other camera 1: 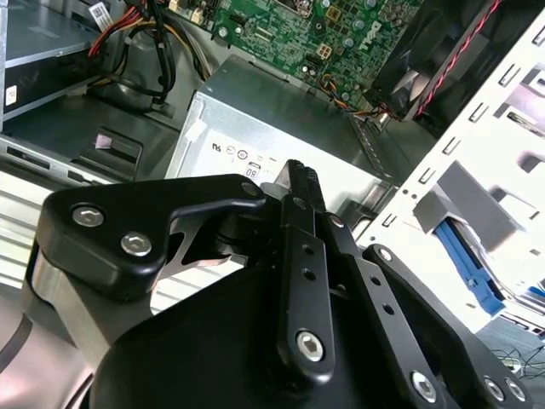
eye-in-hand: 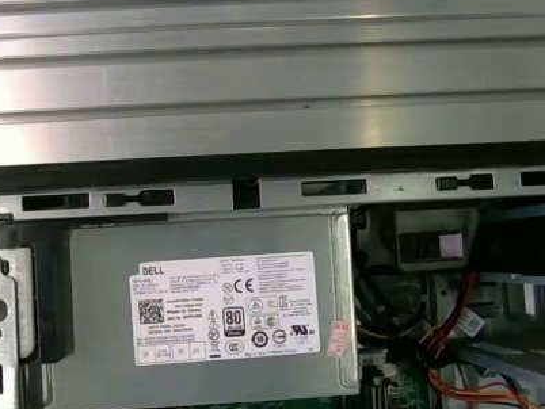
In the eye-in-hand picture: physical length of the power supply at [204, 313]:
115 millimetres.
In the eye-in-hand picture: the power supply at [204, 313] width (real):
76 millimetres.
